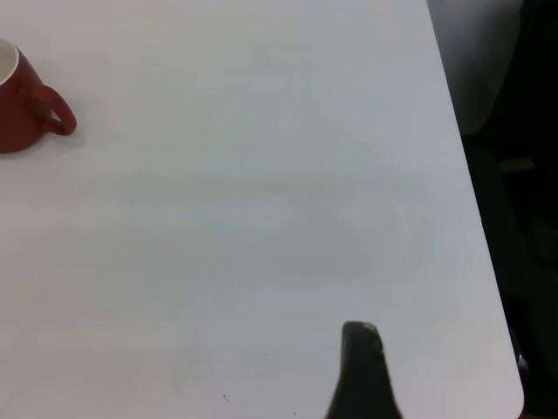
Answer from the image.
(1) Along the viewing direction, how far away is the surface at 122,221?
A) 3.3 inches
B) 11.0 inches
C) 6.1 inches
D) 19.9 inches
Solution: D
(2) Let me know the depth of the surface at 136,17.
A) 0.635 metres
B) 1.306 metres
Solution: A
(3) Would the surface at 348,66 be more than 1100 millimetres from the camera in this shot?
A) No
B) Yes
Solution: A
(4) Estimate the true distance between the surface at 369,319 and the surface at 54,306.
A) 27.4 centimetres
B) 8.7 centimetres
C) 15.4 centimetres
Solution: A
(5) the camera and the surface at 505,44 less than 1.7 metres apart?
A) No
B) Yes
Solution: B
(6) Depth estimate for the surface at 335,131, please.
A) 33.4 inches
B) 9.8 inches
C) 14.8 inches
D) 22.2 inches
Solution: D
